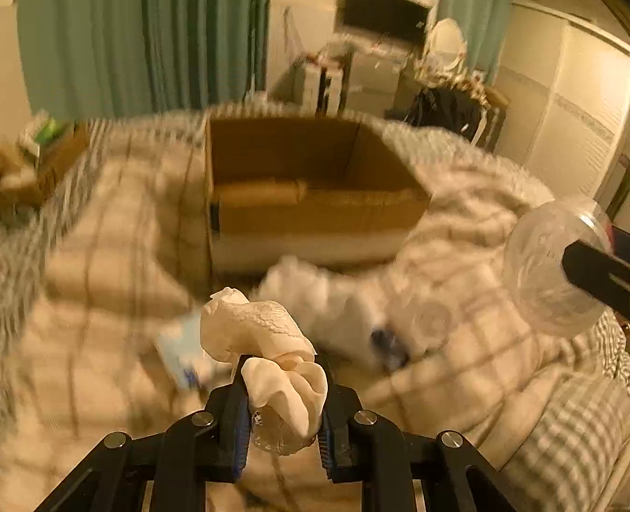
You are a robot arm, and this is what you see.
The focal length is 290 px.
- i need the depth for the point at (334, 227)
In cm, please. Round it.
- 26cm
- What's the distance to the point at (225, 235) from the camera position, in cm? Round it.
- 23cm
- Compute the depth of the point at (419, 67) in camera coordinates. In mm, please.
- 1936mm
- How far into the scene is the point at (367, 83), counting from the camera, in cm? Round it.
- 182cm
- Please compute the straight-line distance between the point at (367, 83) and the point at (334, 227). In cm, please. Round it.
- 203cm
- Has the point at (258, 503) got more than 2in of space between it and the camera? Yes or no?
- yes
